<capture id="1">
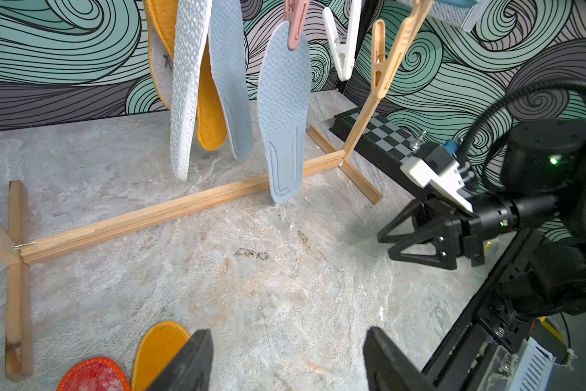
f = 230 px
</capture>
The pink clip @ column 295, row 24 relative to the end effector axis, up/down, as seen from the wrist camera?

Up by 13.9 cm

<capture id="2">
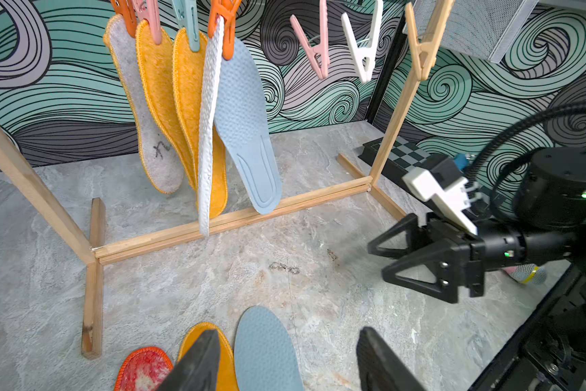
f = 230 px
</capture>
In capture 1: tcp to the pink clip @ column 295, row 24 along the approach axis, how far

22.4 cm

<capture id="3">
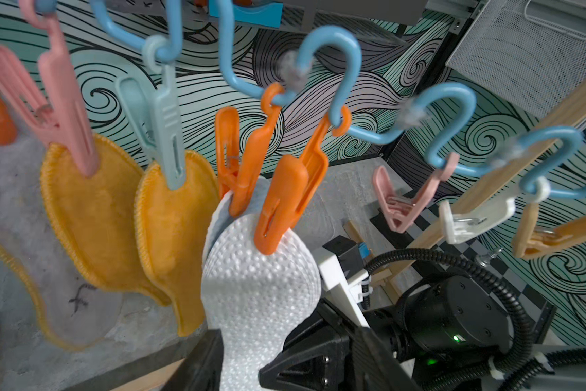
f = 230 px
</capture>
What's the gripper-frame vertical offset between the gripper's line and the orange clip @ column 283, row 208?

Up by 4.4 cm

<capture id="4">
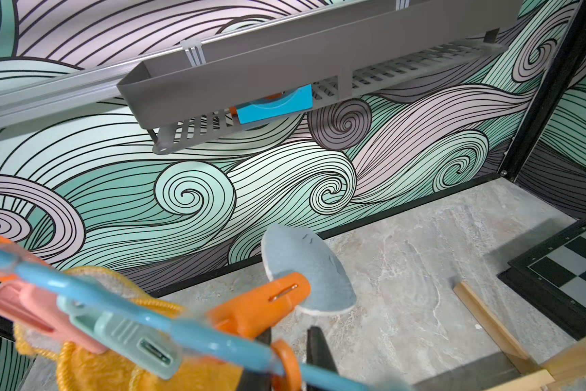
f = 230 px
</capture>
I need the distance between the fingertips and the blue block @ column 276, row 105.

19.5 cm

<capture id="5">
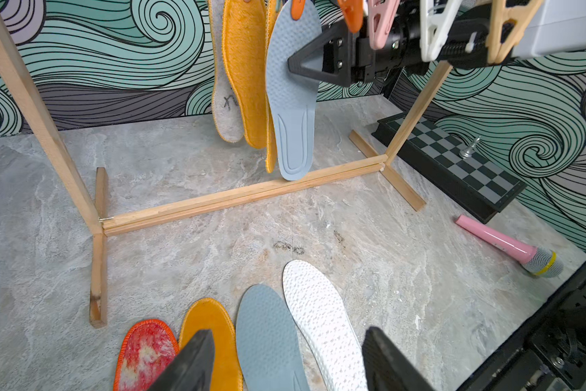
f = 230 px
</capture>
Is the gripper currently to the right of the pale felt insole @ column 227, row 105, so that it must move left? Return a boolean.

True

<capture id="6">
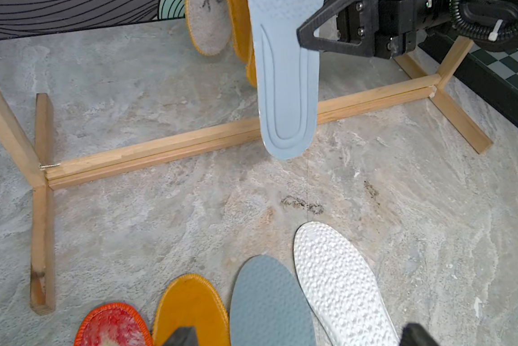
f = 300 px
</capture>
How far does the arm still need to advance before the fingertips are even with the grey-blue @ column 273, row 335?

13.5 cm

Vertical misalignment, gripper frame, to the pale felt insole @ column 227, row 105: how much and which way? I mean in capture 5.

Up by 5.8 cm

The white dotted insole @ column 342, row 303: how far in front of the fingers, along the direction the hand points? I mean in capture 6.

16.8 cm

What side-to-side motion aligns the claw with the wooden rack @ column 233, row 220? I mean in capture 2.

Left by 10.4 cm

